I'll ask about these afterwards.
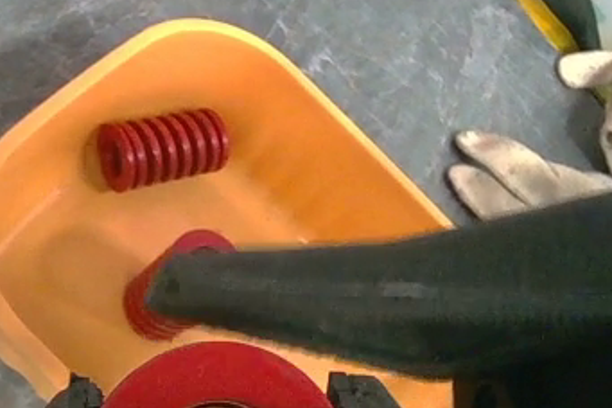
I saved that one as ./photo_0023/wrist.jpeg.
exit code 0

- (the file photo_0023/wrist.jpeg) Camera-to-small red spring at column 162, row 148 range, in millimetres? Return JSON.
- {"result_mm": 296}
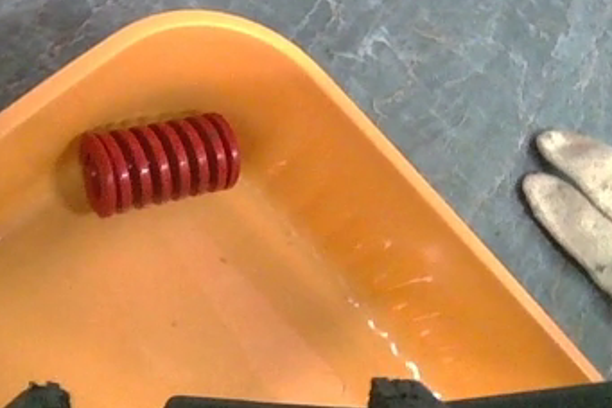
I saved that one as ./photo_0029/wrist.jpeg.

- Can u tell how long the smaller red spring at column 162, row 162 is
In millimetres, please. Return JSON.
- {"result_mm": 56}
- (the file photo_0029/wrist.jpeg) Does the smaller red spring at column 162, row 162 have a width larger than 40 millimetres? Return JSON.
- {"result": false}
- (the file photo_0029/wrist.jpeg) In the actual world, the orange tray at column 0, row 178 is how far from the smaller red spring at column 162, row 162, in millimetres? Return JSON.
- {"result_mm": 53}
